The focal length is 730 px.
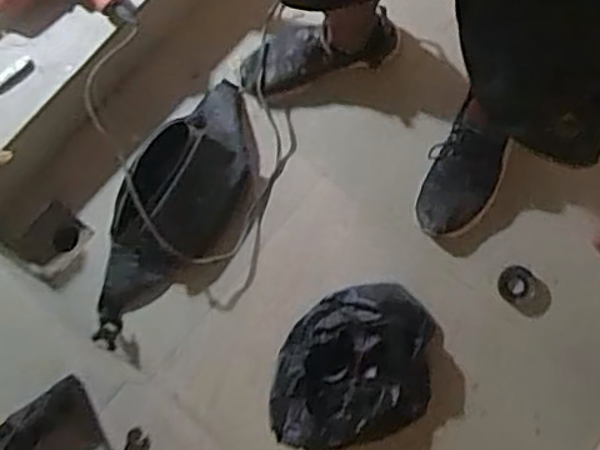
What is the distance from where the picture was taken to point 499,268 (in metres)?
1.184

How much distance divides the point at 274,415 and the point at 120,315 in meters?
0.304

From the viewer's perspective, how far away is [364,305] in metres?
1.177

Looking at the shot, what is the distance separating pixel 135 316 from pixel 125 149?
0.285m

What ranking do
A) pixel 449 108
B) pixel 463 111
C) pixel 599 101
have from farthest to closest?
pixel 449 108 > pixel 463 111 > pixel 599 101

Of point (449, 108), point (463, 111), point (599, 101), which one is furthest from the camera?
point (449, 108)

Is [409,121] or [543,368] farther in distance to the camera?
[409,121]

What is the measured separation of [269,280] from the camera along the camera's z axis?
1233mm

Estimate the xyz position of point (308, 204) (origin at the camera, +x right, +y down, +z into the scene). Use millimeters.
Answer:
(17, -38, 1250)

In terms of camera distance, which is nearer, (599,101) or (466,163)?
(599,101)

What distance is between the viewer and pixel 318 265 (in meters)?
1.225

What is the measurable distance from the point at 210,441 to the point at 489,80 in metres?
0.715

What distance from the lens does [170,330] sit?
4.061 feet

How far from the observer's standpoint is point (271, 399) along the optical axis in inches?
45.36

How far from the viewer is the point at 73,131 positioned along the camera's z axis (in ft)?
4.200

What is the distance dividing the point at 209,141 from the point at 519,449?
2.251ft

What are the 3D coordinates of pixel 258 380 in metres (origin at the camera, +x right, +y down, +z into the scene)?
(-0.059, 0.237, 1.195)

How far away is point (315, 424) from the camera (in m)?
1.117

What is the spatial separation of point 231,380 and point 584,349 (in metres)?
0.551

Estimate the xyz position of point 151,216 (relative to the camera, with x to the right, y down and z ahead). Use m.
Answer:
(-0.228, -0.018, 1.188)

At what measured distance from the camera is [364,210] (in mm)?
1240

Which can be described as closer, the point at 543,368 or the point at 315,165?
the point at 543,368

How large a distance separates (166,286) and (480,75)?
70.8cm
